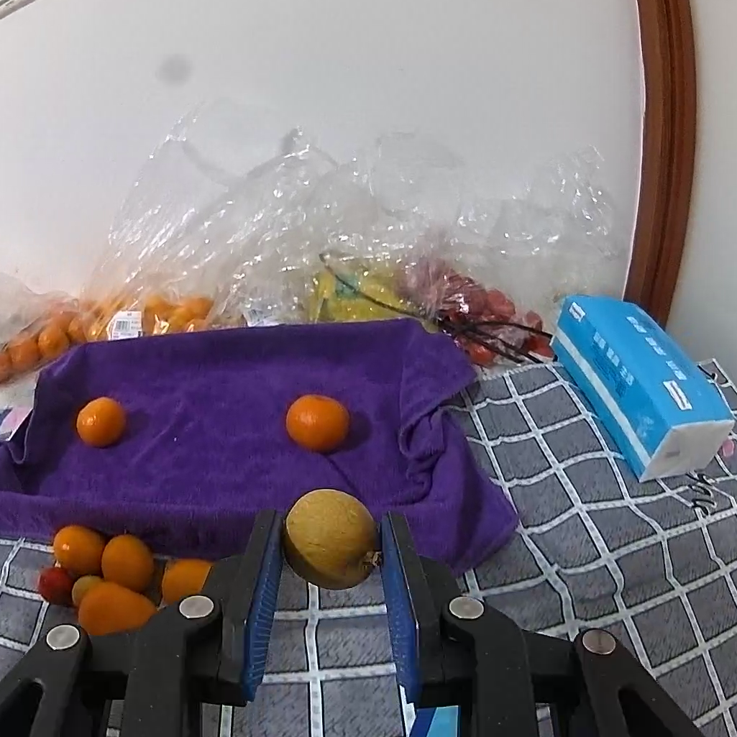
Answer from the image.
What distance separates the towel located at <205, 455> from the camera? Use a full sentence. The towel located at <205, 455> has a depth from the camera of 0.311 meters.
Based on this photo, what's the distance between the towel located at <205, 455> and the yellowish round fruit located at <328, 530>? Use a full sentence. Going straight from the towel located at <205, 455> to the yellowish round fruit located at <328, 530> covers 0.220 meters.
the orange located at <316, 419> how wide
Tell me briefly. Edge to edge, the orange located at <316, 419> spans 0.042 meters.
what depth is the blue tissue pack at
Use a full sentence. The scene depth at the blue tissue pack is 0.222 meters.
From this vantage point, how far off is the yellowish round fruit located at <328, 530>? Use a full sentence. The yellowish round fruit located at <328, 530> lies at roughly 0.110 meters from the camera.
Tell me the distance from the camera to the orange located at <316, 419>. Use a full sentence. The camera is separated from the orange located at <316, 419> by 0.289 meters.
